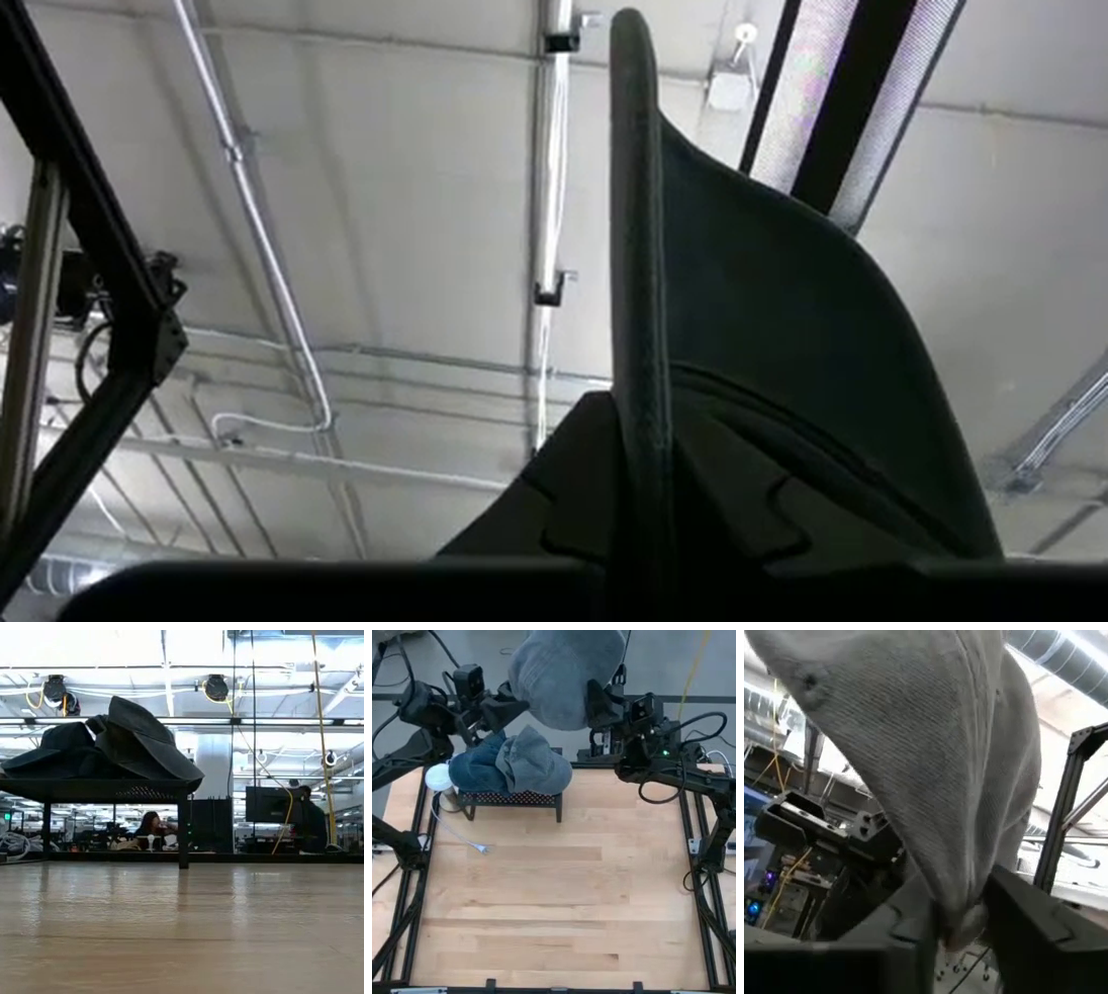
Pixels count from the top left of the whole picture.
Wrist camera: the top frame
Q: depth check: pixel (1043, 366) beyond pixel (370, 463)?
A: no
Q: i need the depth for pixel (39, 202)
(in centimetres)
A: roughly 54 cm
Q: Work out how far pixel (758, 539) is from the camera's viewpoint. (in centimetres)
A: roughly 6 cm
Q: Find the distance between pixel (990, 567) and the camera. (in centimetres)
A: roughly 4 cm
